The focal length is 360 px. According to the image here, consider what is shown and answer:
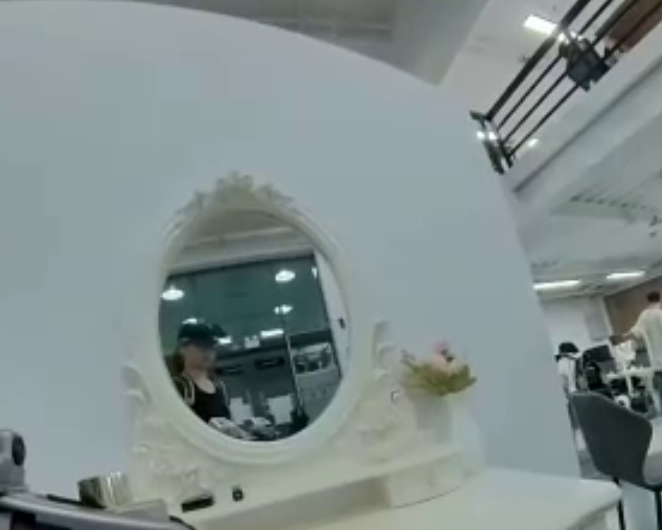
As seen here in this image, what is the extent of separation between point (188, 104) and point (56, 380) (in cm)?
67.4

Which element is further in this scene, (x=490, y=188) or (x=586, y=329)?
(x=586, y=329)

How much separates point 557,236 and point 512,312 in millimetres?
2968

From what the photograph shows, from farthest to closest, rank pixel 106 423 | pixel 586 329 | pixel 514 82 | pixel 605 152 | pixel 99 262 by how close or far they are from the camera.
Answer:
pixel 586 329 > pixel 514 82 > pixel 605 152 > pixel 99 262 > pixel 106 423

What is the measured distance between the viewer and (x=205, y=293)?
719 mm

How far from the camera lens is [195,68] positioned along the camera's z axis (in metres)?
0.92

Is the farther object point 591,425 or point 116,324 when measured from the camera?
point 591,425

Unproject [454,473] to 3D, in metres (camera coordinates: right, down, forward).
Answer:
(0.231, 0.378, 0.570)

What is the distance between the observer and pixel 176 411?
1.908 ft

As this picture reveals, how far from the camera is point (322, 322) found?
0.76 meters

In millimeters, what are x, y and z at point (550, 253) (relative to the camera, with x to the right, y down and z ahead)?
(2334, -232, 3597)

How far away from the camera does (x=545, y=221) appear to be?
9.234 ft

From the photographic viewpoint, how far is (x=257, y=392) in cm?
66.3

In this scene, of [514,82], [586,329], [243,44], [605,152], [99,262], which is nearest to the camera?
[99,262]

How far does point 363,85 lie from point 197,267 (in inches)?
28.53

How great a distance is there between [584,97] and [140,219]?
2.56 metres

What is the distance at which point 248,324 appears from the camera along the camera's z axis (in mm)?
719

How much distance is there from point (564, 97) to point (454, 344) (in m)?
2.56

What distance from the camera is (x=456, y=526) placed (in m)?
0.39

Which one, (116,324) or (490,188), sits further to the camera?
(490,188)

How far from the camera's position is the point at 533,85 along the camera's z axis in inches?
103.28

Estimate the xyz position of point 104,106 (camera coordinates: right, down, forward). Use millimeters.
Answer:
(-524, -396, 806)

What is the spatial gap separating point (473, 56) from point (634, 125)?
6.910 ft
